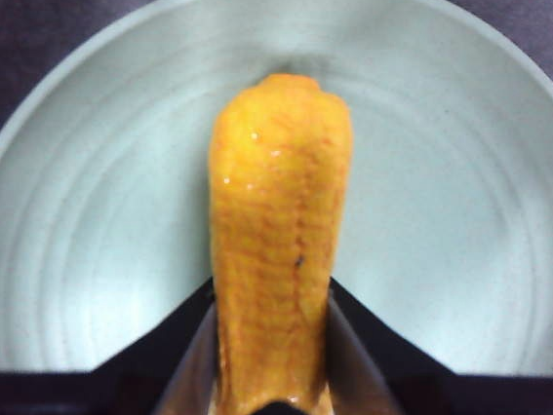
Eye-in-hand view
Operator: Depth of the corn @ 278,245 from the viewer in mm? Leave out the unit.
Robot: 107
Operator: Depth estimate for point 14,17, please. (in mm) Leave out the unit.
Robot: 129
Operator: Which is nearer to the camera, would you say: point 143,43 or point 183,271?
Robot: point 143,43
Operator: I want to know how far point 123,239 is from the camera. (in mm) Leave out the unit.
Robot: 137
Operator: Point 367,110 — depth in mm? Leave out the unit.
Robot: 143
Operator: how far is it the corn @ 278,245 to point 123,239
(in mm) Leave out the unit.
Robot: 57
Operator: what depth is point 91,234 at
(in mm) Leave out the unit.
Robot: 134
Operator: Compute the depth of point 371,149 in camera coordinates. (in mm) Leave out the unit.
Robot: 146
